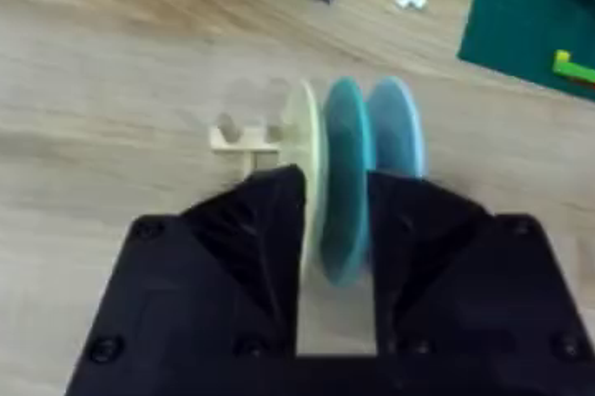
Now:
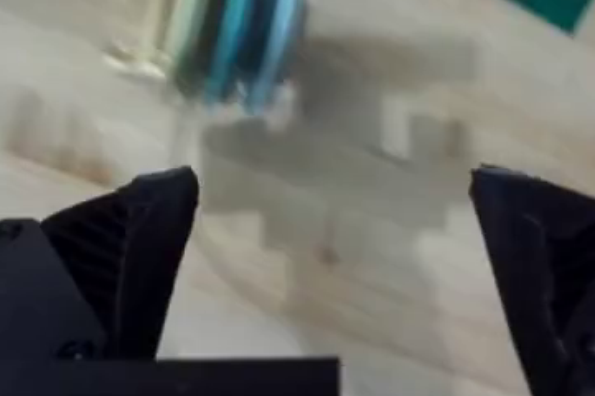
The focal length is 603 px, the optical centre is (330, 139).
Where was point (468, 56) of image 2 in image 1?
[575, 168]
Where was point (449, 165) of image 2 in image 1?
[587, 290]
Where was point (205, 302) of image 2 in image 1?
out of view
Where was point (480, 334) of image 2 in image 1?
out of view
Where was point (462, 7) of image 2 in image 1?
[554, 119]
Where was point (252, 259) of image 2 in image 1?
out of view
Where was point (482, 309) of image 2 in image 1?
out of view
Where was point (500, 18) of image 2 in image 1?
out of view
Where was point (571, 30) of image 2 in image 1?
out of view
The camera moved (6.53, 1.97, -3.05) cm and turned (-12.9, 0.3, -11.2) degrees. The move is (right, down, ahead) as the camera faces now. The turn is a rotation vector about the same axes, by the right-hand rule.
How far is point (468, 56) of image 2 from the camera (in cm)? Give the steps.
Same point in image 1: (575, 168)
Lens distortion: small
Corrected for the turn = (575, 168) rotated by (12.9, -0.3, 11.2) degrees = (576, 79)
Shift in x = 576 − 468 = 108 px
Pixels from centre = 576 − 330 = 246 px
Depth = (focal length × move right − pixels from centre × move ahead) / shift = (603 × 6.53 − 246 × (-3.05)) / 108 = (3937.59 − (-750.3)) / 108 = 4687.89 / 108 = 43.4 cm
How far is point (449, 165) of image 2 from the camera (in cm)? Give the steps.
Same point in image 1: (587, 290)
Lens distortion: small
Corrected for the turn = (587, 290) rotated by (12.9, -0.3, 11.2) degrees = (554, 196)
Shift in x = 554 − 449 = 105 px
Pixels from centre = 554 − 330 = 224 px
Depth = (focal length × move right − pixels from centre × move ahead) / shift = (603 × 6.53 − 224 × (-3.05)) / 105 = (3937.59 − (-683.2)) / 105 = 4620.79 / 105 = 44.0 cm
